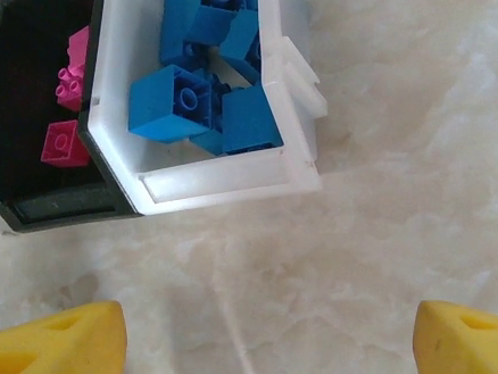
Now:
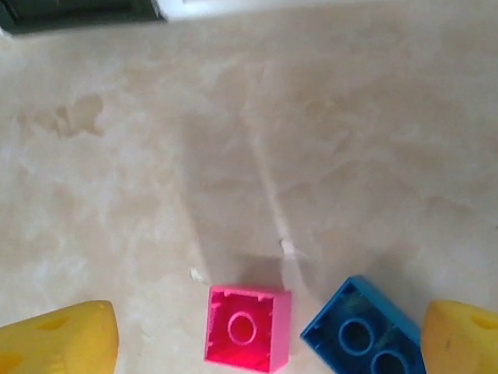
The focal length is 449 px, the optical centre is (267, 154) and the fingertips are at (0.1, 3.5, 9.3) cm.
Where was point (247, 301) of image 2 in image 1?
out of view
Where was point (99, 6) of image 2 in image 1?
[89, 208]
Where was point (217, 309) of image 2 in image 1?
out of view
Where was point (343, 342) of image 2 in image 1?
out of view
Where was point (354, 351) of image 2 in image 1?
out of view
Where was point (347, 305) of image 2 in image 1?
out of view
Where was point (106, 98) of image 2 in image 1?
[101, 276]
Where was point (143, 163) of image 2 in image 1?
[136, 332]
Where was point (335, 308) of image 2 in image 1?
out of view
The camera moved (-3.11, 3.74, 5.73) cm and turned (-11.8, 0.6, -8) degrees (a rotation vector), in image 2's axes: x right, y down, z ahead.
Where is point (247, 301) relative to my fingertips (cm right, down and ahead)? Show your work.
Same point in image 1: out of view, so can't triangulate
Estimated depth ≈ 19.1 cm
Right of the camera = (x - centre x) · depth / focal length = (247 - 267) · 19.1 / 449 = -0.9 cm
Down from the camera = (y - centre y) · depth / focal length = (301 - 154) · 19.1 / 449 = 6.3 cm
Offset = (right, down, depth) - fingertips = (-0.9, 6.3, 19.1) - (0.1, 3.5, 9.3) = (-1.0, 2.8, 9.8) cm
Between the fingers? no
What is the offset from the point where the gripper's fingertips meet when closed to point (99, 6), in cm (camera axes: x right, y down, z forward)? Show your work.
Same point in image 1: (89, 208)
Lens distortion: small
With the camera's turn undone = (89, 208) rotated by (11.8, -0.6, 8) degrees = (84, 90)
Parallax in y = 90 - 6 = 84 px
Pixels from centre = 90 - 154 = -64 px
Depth = (focal length · move down - pixels from centre · move ahead) / parallax = (449 · 3.74 - (-64) · 5.73) / 84 = (1679.26 - (-366.72)) / 84 = 2045.98 / 84 = 24.4 cm
Right of the camera ≈ -9.2 cm
Down from the camera ≈ -8.2 cm
Offset = (right, down, depth) - fingertips = (-9.2, -8.2, 24.4) - (0.1, 3.5, 9.3) = (-9.3, -11.7, 15.1) cm
Between the fingers? no
